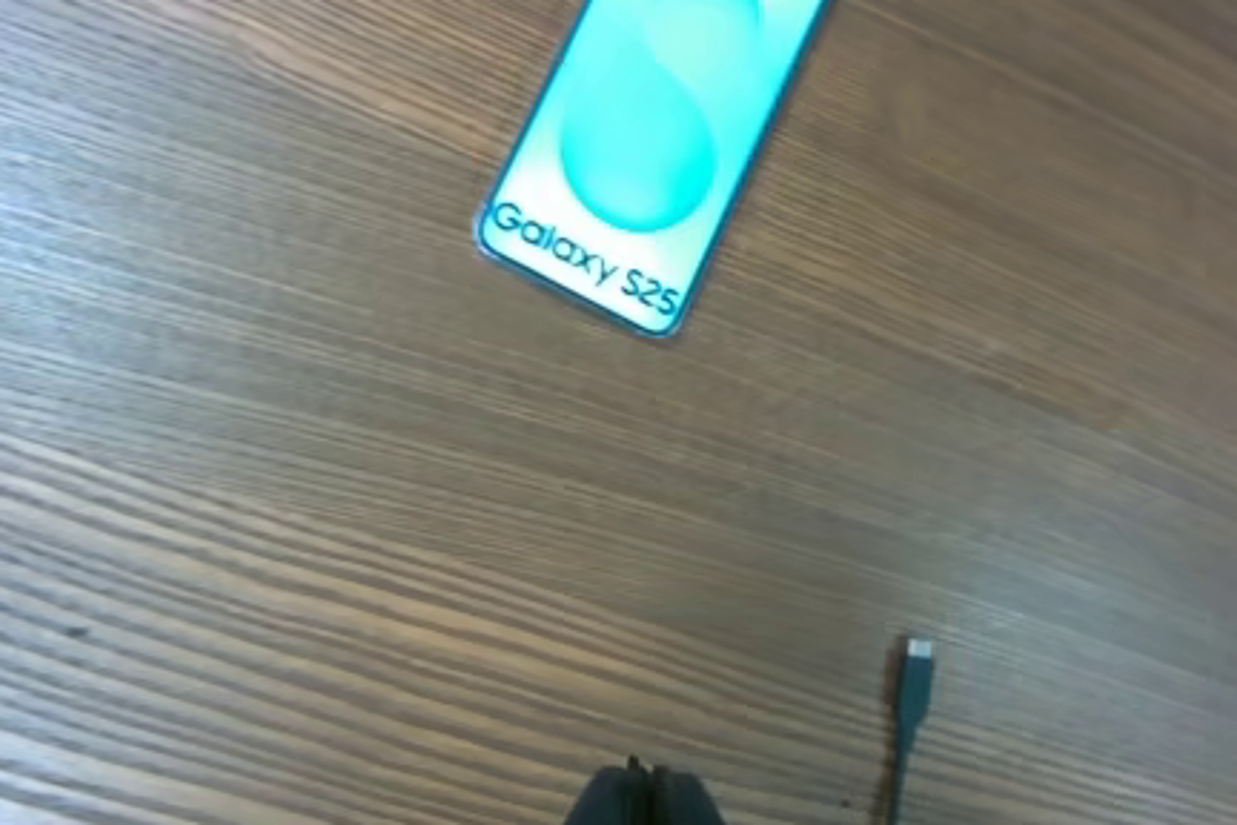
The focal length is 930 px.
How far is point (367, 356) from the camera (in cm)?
28.0
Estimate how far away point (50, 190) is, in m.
0.254
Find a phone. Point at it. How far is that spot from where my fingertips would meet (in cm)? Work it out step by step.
Where the fingertips would meet: pixel (649, 818), depth ≈ 9.5 cm
Phone: pixel (602, 219), depth ≈ 28.9 cm
Ahead = object depth − fingertip depth = 28.9 − 9.5 = 19.4 cm
Right of the fingertips ≈ -1.6 cm
Down from the fingertips ≈ -11.8 cm
Distance = √(ahead² + right² + down²) = √(19.4² + (-1.6)² + (-11.8)²) = 22.8 cm
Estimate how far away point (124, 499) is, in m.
0.264
